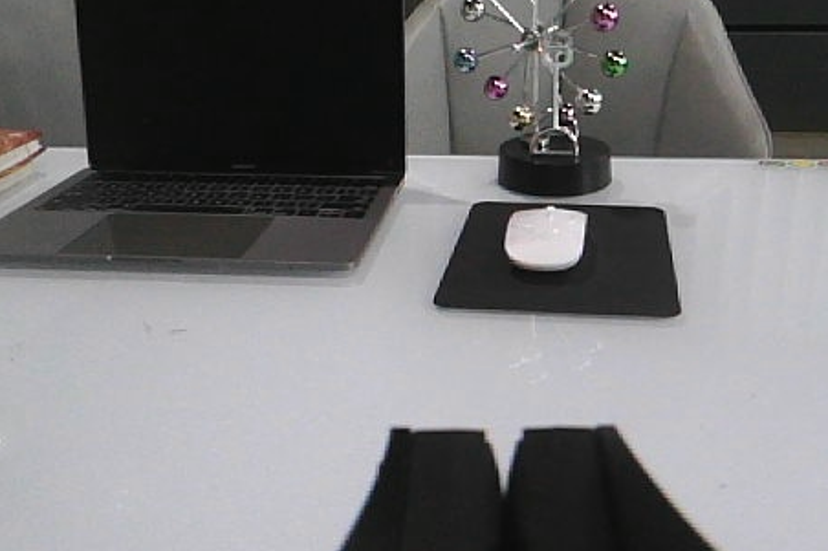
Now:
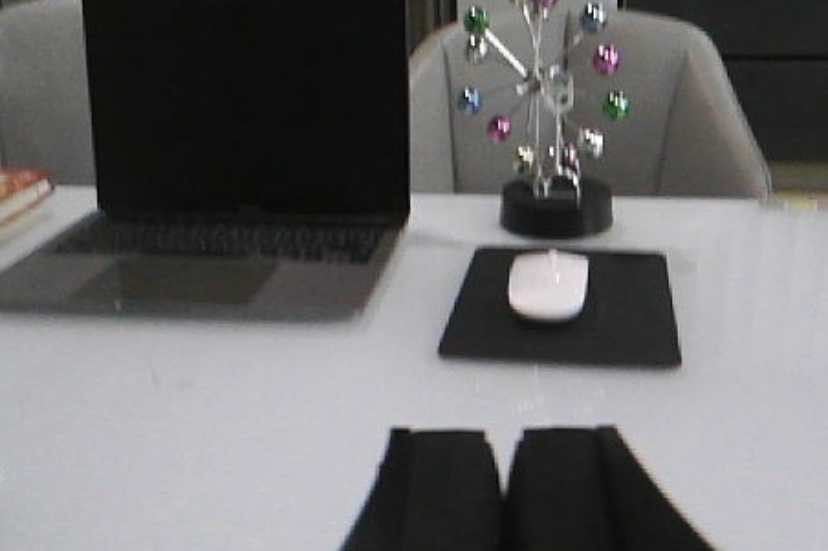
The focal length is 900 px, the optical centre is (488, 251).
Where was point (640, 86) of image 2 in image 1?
[639, 45]
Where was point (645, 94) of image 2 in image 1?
[645, 53]
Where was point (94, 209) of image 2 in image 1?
[85, 167]
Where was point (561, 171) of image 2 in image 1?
[559, 129]
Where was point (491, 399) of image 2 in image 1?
[489, 353]
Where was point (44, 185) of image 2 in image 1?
[35, 145]
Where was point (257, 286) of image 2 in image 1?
[251, 240]
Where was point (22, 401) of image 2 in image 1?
[12, 351]
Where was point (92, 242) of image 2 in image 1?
[83, 199]
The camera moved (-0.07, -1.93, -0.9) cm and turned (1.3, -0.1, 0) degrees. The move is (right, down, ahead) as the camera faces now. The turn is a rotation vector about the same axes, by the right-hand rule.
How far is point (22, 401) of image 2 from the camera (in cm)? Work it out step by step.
In image 1: (12, 351)
Lens distortion: small
With the camera's turn undone = (12, 351) rotated by (-1.3, 0.1, 0) degrees = (13, 372)
Parallax in y = 372 − 401 = -29 px
Pixels from centre = 372 − 251 = 121 px
Depth = (focal length × move down − pixels from centre × move ahead) ÷ parallax = (900 × (-1.93) − 121 × (-0.9)) ÷ (-29) = (-1737 − (-108.9)) ÷ (-29) = -1628.1 ÷ (-29) = 56.1 cm
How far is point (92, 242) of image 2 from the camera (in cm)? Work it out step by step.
In image 1: (83, 199)
Lens distortion: small
With the camera's turn undone = (83, 199) rotated by (-1.3, 0.1, 0) degrees = (85, 219)
Parallax in y = 219 − 242 = -23 px
Pixels from centre = 219 − 251 = -32 px
Depth = (focal length × move down − pixels from centre × move ahead) ÷ parallax = (900 × (-1.93) − (-32) × (-0.9)) ÷ (-23) = (-1737 − 28.8) ÷ (-23) = -1765.8 ÷ (-23) = 76.8 cm
